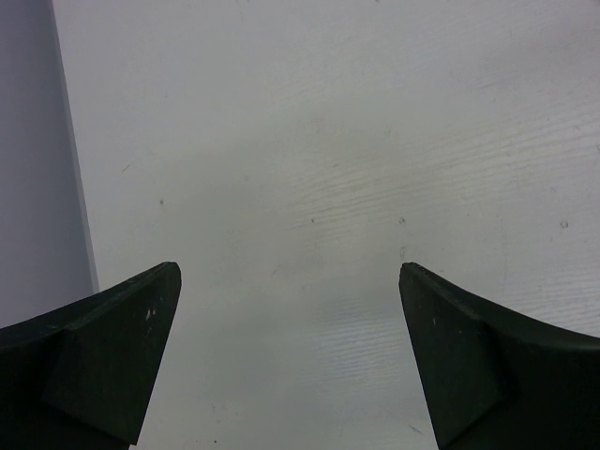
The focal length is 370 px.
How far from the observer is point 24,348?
0.067 m

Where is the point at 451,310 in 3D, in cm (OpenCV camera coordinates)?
(4.0, 2.2, 9.9)

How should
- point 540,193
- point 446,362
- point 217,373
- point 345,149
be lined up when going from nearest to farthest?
1. point 446,362
2. point 540,193
3. point 345,149
4. point 217,373

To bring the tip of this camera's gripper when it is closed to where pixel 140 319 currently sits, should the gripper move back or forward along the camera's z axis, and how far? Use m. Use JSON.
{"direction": "back", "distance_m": 0.036}

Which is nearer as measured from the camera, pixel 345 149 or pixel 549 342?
pixel 549 342

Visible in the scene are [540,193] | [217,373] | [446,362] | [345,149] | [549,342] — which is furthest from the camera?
[217,373]

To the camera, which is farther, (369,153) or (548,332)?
(369,153)

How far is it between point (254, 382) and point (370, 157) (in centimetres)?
18.3

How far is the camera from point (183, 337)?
29.2 centimetres

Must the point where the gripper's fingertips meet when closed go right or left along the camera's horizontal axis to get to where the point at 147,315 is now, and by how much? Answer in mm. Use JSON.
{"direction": "left", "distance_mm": 45}

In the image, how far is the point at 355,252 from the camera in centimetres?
24.9

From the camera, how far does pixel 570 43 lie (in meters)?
0.212

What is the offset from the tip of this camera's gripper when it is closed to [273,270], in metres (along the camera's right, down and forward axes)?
(-0.015, 0.013, 0.119)

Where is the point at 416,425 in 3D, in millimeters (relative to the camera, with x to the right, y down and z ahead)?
(74, 126, 234)

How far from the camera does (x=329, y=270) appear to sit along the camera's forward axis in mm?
255

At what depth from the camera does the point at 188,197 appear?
0.293 meters

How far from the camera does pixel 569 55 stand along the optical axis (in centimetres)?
21.2

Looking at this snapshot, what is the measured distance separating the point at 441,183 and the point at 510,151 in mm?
44

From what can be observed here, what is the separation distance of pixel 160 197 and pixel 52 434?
0.244m

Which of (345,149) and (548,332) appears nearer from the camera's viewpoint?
(548,332)

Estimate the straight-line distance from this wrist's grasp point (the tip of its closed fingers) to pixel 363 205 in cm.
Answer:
11.4

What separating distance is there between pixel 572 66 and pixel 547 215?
0.088 metres

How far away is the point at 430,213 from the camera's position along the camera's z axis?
235 millimetres

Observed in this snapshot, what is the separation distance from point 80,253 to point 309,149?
0.826 feet

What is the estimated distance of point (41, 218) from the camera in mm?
332

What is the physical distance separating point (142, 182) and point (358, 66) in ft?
0.643

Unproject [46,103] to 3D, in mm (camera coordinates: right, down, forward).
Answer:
(-252, -124, 356)
